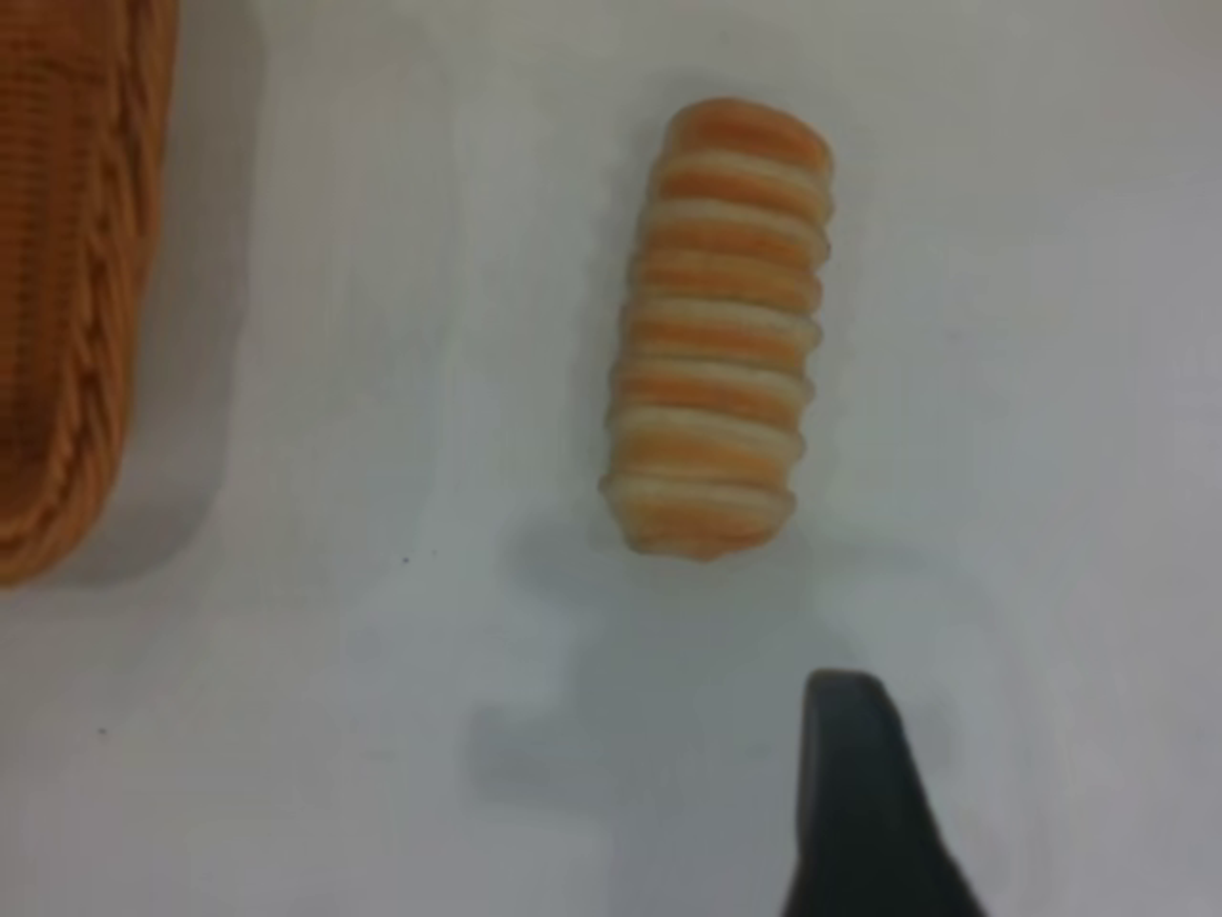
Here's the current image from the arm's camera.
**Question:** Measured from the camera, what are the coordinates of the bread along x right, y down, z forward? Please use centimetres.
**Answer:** (3.3, -2.3, 34.8)

